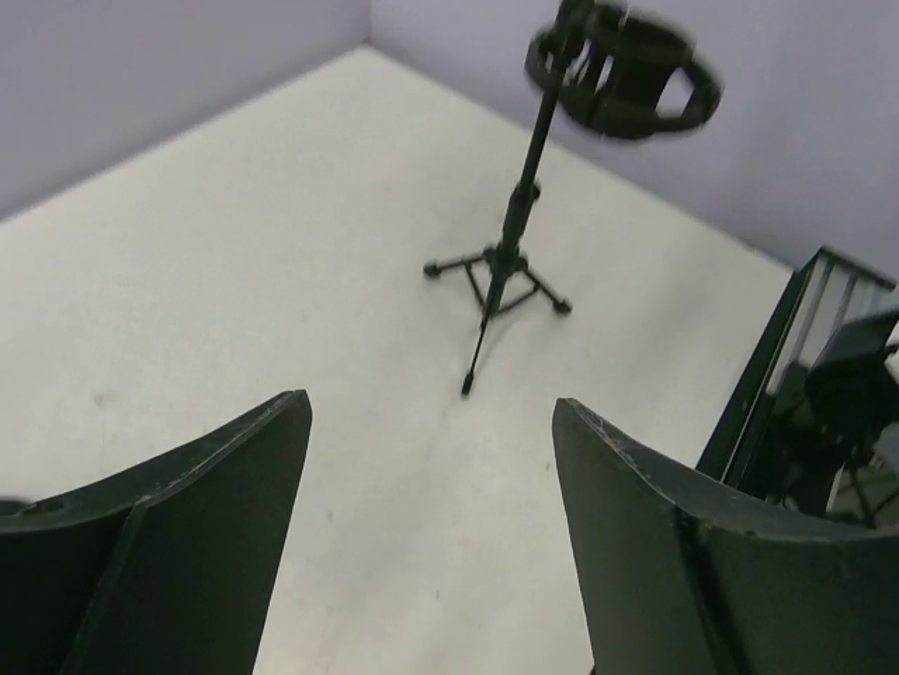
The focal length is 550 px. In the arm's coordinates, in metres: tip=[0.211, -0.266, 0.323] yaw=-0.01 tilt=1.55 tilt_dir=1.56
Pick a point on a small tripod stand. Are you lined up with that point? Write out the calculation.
Small tripod stand: pixel (503, 259)
Where the gripper would land if lowered straight down: (389, 632)
Error right in the picture: about 0.075 m
Error up in the picture: about 0.279 m
Picture right, in the arm's axes = (cos(yaw), sin(yaw)) = (cos(-0.01), sin(-0.01)) = (1.000, -0.010)
Picture up, in the arm's axes = (-sin(yaw), cos(yaw)) = (0.010, 1.000)
Move = error right * picture right + error up * picture up = 0.075 * (1.000, -0.010) + 0.279 * (0.010, 1.000) = (0.078, 0.278) m
New position = tip + move = (0.211, -0.266) + (0.078, 0.278) = (0.289, 0.012) m
Distance to move = sqrt(0.078^2 + 0.278^2) = 0.289 m
Lined up (within 0.02 m)? 0.289 >= 0.02, so no
